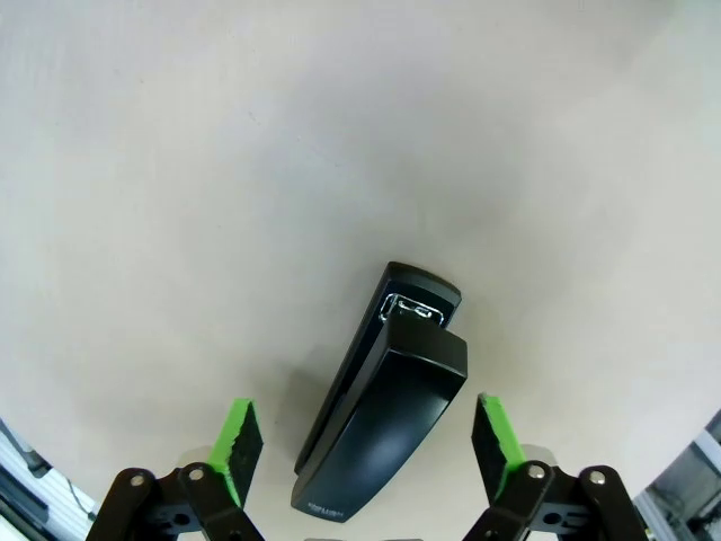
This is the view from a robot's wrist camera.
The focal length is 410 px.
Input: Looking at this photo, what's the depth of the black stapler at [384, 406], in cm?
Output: 12.3 centimetres
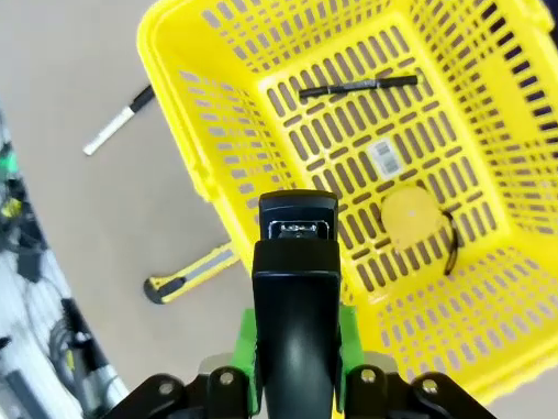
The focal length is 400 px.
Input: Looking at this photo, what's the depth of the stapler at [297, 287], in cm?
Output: 11.1 centimetres
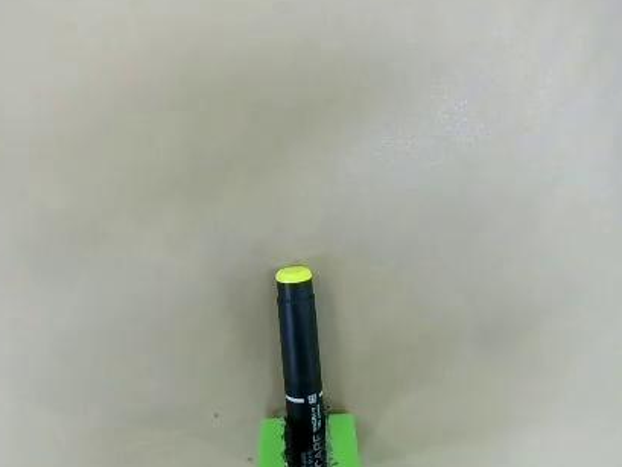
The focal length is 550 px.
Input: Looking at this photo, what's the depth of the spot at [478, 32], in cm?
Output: 13.2 centimetres
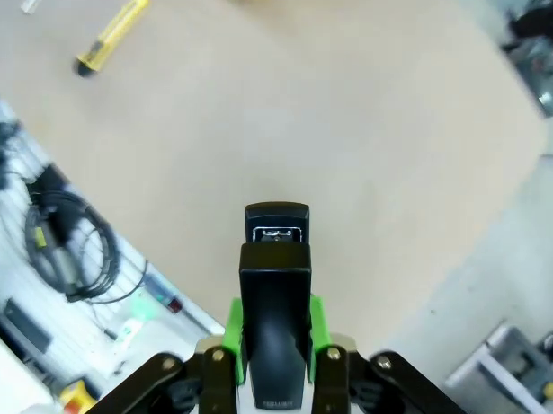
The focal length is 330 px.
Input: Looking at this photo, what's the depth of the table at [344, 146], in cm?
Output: 40.7 centimetres
